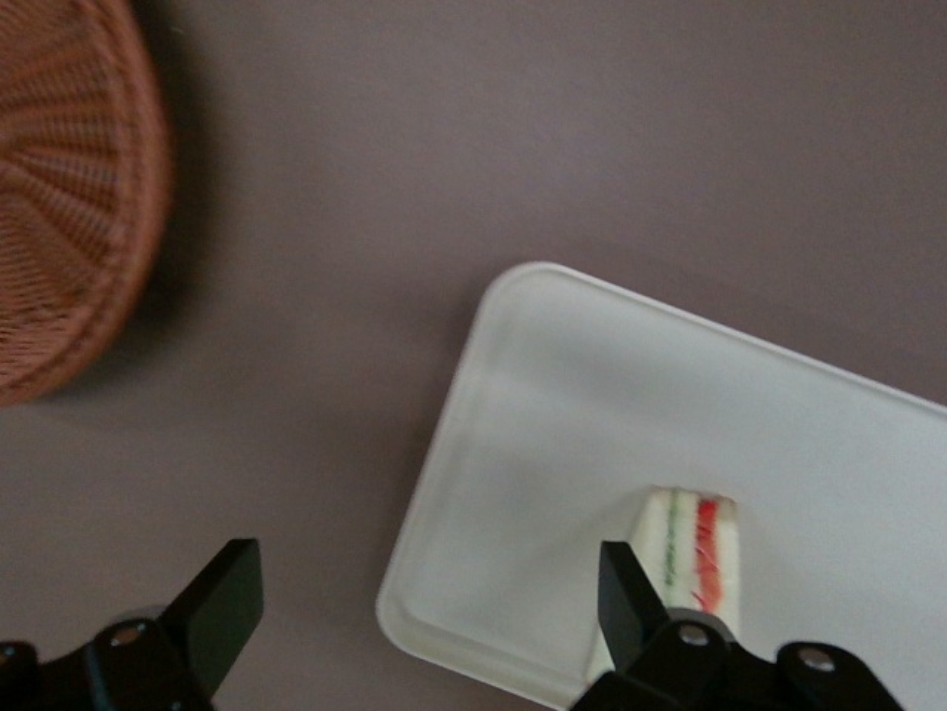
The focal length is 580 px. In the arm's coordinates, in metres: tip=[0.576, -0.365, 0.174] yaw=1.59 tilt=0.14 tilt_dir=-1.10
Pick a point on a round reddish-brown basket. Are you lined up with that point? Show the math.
Round reddish-brown basket: pixel (83, 129)
Going straight down, the gripper lands at: (491, 387)
Gap right in the image ≈ -0.221 m
Gap up in the image ≈ 0.144 m
Image right, in the arm's axes = (cos(yaw), sin(yaw)) = (cos(1.59), sin(1.59)) = (-0.019, 1.000)
Image up, in the arm's axes = (-sin(yaw), cos(yaw)) = (-1.000, -0.019)
Move = gap right × image right + gap up × image up = -0.221 × (-0.019, 1.000) + 0.144 × (-1.000, -0.019) = (-0.140, -0.224) m
Target = tip + move = (0.576, -0.365) + (-0.140, -0.224) = (0.436, -0.589) m
Distance to move = √((-0.140)² + (-0.224)²) = 0.264 m
Lined up (within 0.02 m)? 0.264 ≥ 0.02, so no
